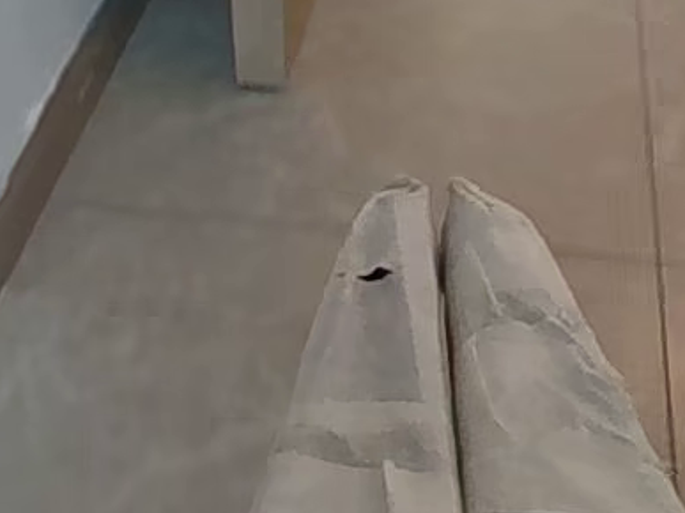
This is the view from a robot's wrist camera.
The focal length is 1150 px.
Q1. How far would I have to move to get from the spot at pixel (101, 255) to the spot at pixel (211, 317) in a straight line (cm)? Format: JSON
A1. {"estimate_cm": 13.9}

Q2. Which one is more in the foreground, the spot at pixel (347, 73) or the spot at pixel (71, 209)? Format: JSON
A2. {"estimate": "spot at pixel (71, 209)"}

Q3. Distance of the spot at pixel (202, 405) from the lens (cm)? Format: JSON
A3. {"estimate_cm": 96.2}

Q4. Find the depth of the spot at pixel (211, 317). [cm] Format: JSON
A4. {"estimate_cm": 103.6}

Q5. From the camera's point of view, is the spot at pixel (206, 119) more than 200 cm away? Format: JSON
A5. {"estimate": false}

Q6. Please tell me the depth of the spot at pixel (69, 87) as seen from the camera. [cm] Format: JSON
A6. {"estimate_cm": 119.8}

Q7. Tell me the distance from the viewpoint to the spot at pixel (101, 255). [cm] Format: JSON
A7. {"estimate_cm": 109.6}

